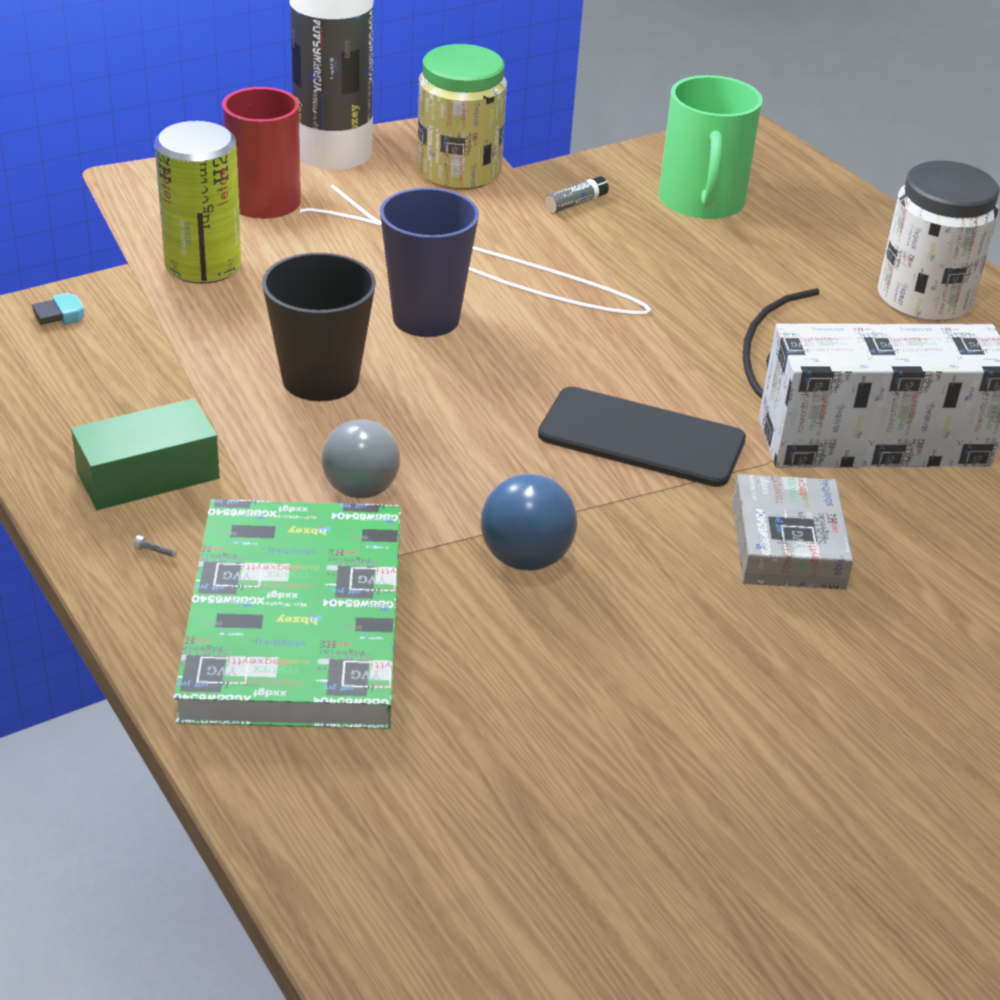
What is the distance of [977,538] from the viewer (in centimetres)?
122.9

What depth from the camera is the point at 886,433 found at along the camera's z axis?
1.269 m

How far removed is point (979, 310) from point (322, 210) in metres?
0.592

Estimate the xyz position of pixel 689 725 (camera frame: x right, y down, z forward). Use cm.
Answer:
(12.0, 14.2, 106.8)

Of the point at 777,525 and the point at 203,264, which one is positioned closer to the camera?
the point at 777,525

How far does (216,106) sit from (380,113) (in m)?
0.206

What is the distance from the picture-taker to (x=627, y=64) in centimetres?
384.2

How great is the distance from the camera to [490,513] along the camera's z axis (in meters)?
1.144

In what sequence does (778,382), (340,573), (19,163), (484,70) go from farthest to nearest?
(19,163)
(484,70)
(778,382)
(340,573)

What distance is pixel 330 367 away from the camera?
1.291 metres

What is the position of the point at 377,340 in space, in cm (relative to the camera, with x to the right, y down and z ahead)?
(-10.0, -13.1, 138.6)

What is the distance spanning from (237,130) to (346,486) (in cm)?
44.0

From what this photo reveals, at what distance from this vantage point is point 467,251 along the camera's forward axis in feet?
4.436

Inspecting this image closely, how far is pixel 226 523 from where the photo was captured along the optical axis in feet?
3.808

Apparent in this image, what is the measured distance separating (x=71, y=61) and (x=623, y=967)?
3.759 ft

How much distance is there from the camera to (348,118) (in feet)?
5.183

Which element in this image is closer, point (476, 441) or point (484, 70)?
point (476, 441)
